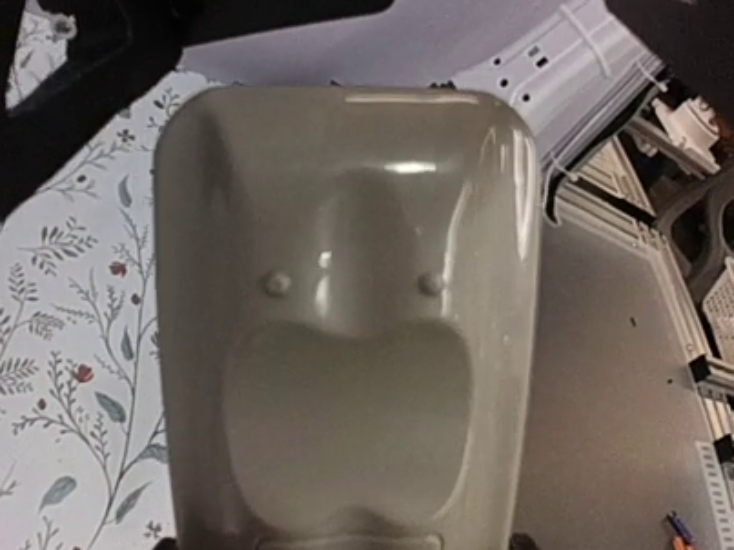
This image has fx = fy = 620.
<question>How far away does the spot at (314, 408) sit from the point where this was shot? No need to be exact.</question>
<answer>0.08 metres</answer>
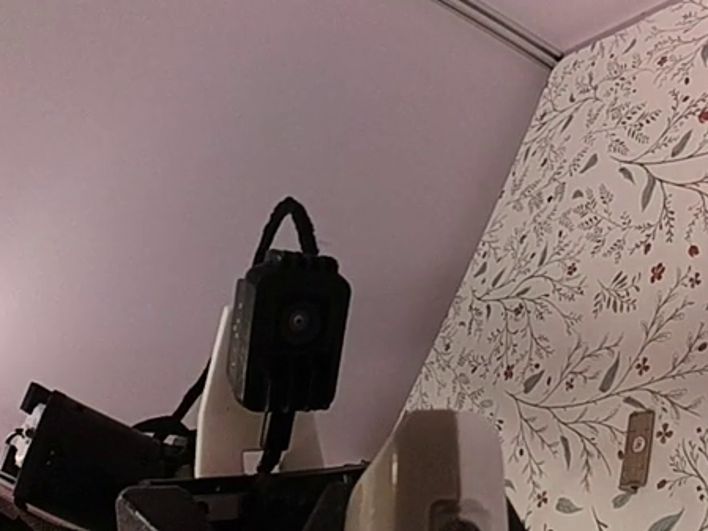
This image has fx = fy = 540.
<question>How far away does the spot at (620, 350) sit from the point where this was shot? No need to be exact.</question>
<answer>0.39 metres</answer>
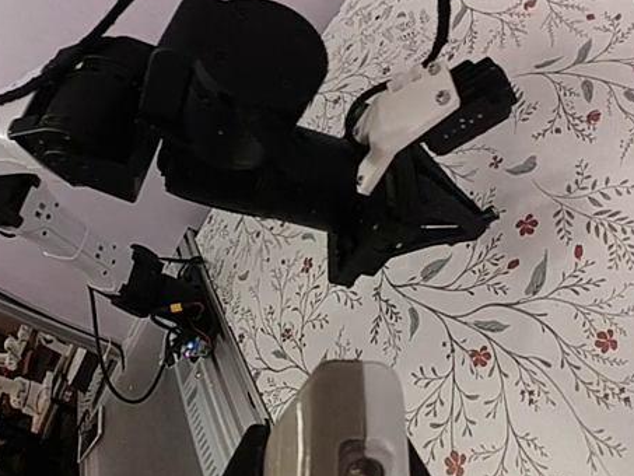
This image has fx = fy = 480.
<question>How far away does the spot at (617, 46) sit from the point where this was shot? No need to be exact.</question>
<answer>0.29 metres</answer>
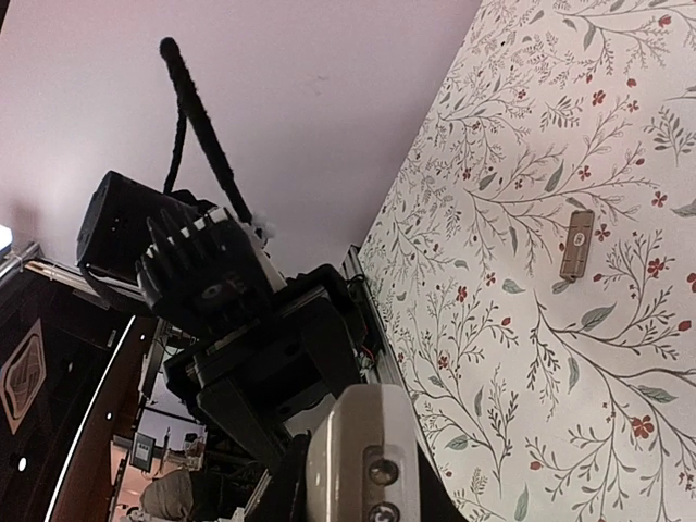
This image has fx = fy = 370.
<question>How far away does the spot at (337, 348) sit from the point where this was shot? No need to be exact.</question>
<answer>0.16 metres</answer>
